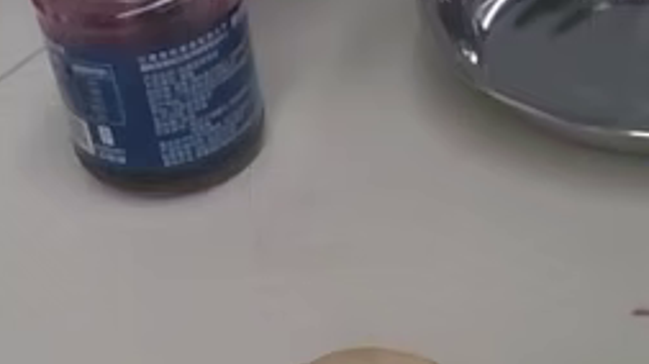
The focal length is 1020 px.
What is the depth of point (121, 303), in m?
0.269
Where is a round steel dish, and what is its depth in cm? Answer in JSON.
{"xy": [645, 14], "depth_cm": 31.9}
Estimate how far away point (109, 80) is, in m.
0.268
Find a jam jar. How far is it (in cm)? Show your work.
Pixel: (142, 19)
Opposite edges: (48, 40), (245, 7)
Apparent size = sqrt((245 - 48)^2 + (40 - 7)^2) = 200 px
Actual size: about 5.2 cm
Depth = focal length * actual size / apparent size = 1020 * 5.2 / 200 = 26.5 cm
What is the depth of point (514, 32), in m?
0.322
